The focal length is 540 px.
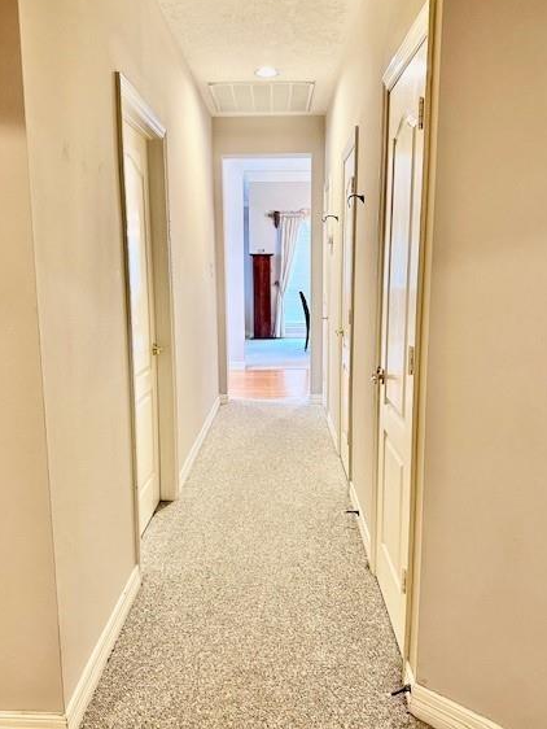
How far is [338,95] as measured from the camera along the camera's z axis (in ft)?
12.9

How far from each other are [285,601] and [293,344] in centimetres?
745

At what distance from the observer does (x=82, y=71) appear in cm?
173

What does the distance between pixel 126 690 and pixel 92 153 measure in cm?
181

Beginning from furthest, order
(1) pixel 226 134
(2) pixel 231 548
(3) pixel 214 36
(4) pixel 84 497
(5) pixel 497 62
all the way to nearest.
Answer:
(1) pixel 226 134
(3) pixel 214 36
(2) pixel 231 548
(4) pixel 84 497
(5) pixel 497 62

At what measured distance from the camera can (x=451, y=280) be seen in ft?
4.84

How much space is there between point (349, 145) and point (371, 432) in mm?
1795

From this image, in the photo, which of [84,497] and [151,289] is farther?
[151,289]

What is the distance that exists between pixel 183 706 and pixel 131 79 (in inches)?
95.8

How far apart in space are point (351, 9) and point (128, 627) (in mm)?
3256

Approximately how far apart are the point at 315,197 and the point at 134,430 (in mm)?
3575

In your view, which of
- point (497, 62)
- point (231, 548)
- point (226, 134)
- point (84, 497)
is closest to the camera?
point (497, 62)

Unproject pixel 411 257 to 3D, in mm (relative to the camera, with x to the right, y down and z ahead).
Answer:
(447, -347, 1755)

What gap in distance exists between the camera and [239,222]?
7021 millimetres

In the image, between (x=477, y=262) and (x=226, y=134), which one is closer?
(x=477, y=262)

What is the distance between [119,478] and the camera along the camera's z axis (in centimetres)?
216

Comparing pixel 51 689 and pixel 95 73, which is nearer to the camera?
pixel 51 689

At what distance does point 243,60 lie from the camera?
12.1 feet

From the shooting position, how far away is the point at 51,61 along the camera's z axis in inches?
58.4

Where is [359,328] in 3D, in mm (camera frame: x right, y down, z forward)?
(458, -190, 2882)

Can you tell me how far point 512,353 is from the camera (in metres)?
1.40

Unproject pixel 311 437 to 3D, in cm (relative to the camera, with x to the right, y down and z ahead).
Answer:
(31, 60, 444)

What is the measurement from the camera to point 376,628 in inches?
84.0
